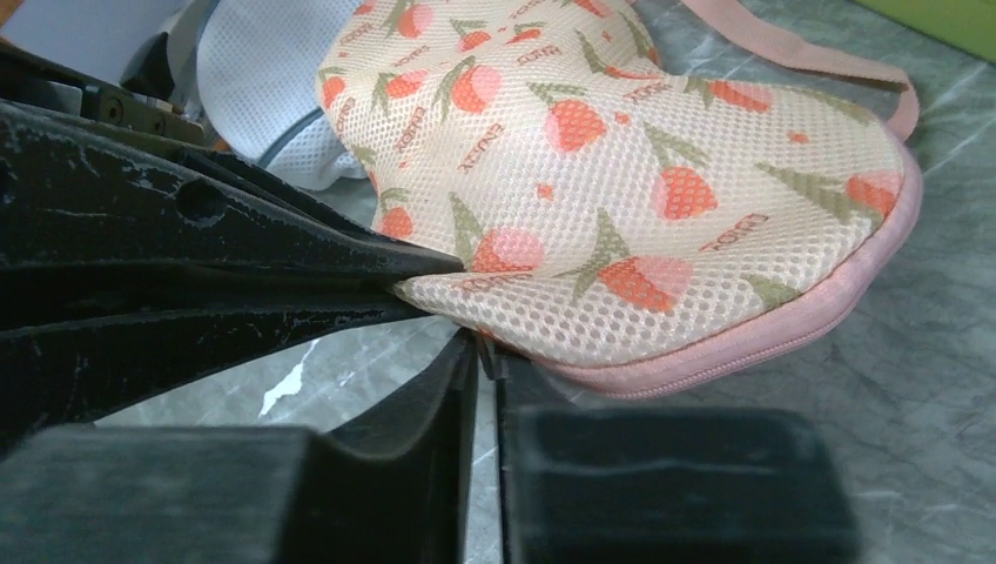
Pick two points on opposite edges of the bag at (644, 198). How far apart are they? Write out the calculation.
Physical span ~ 17.4 cm
Opposite edges: (378, 198), (920, 198)
Span in the image = 920 - 378 = 542 px
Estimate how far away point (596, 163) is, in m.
0.16
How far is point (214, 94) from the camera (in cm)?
34.3
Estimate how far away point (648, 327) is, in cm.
11.4
